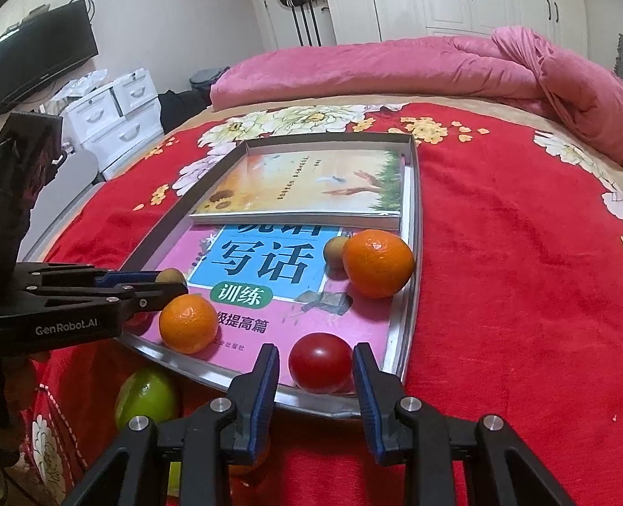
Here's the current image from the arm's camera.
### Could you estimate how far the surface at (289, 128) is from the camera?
approximately 431 mm

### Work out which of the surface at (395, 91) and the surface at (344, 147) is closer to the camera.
the surface at (344, 147)

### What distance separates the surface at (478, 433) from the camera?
approximately 55 mm

